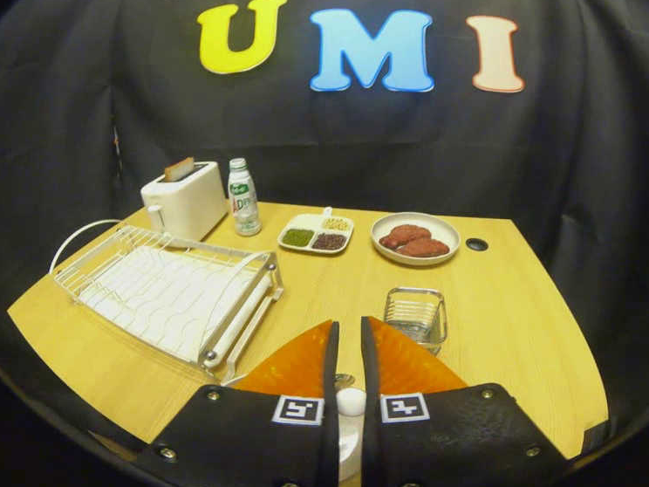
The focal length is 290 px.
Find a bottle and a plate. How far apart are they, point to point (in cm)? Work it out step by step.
Bottle: at (243, 194), depth ~ 61.8 cm
Plate: at (313, 222), depth ~ 72.3 cm
Offset across the image ~ 16.7 cm
Depth offset = 72.3 - 61.8 = 10.5 cm
Distance = sqrt(offset across the image**2 + depth offset**2) = sqrt(16.7**2 + 10.5**2) = 19.7 cm
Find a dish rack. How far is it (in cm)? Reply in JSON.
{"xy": [185, 291], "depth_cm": 44.4}
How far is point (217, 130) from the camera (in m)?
0.813
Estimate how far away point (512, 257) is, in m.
0.578
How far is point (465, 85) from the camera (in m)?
0.728
